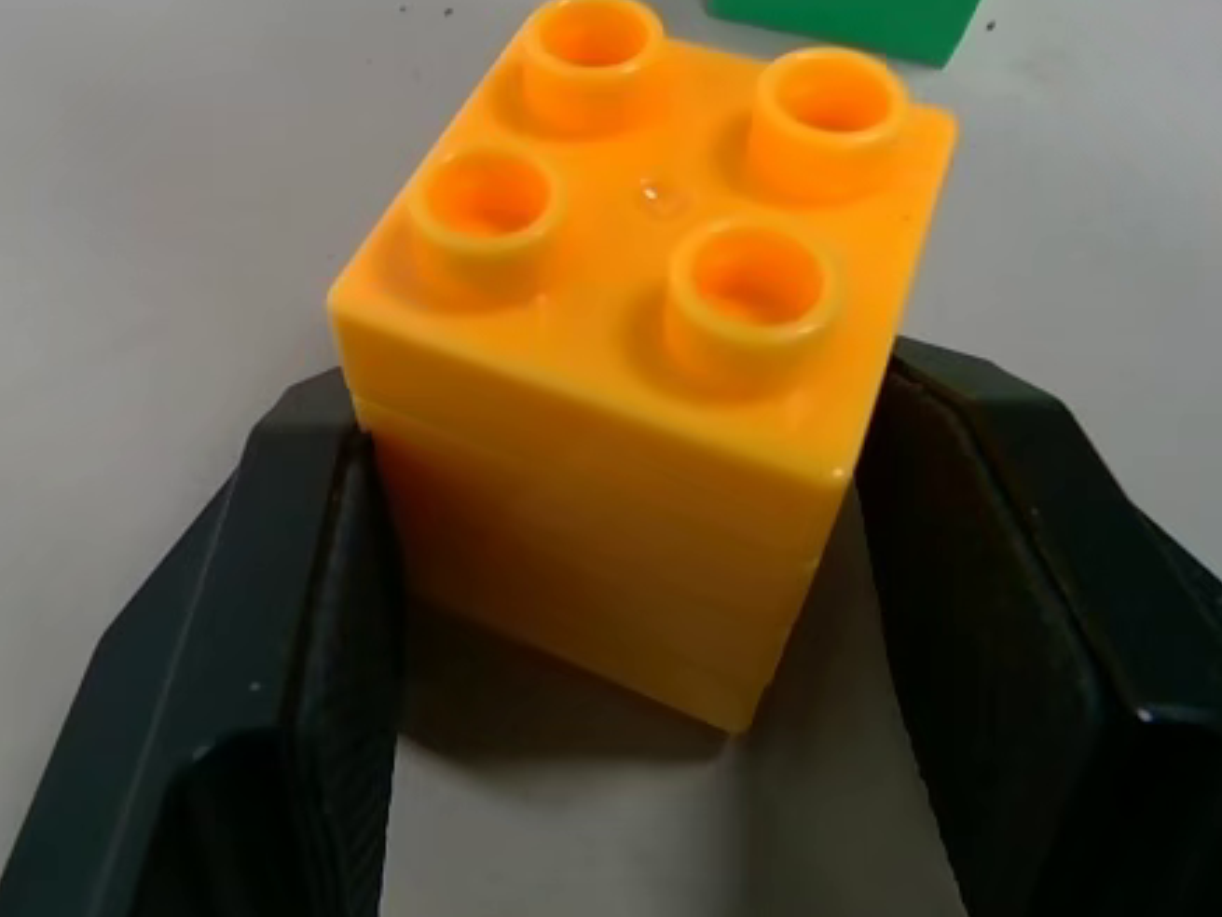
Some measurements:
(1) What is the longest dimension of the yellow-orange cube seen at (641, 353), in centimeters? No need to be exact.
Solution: 5 centimeters.
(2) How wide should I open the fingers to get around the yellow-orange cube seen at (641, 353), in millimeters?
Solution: 34 millimeters.
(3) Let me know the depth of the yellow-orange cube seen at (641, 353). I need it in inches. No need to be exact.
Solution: 3 inches.
